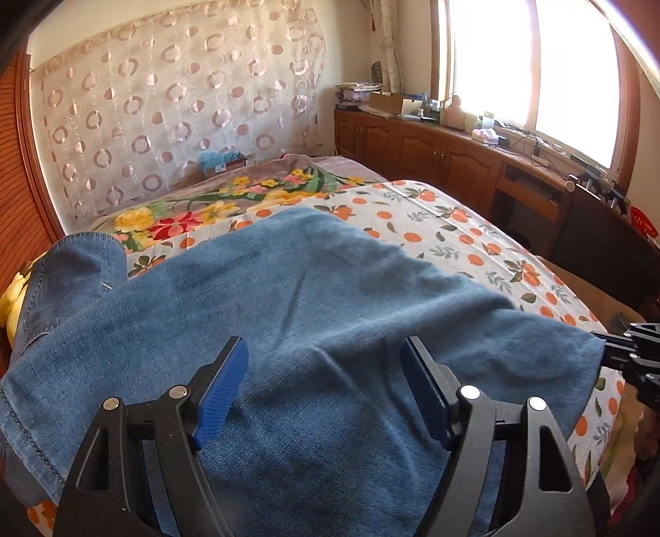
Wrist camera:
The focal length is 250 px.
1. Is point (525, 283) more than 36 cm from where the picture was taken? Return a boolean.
false
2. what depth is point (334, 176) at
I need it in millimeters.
I'd estimate 1113 mm.
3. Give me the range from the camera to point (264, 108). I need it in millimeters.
I'd estimate 1555 mm.
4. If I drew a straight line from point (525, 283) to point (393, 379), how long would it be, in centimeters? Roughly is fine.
Looks like 22 cm.
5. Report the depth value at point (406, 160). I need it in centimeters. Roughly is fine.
144 cm.
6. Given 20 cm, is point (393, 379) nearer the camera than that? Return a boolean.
true
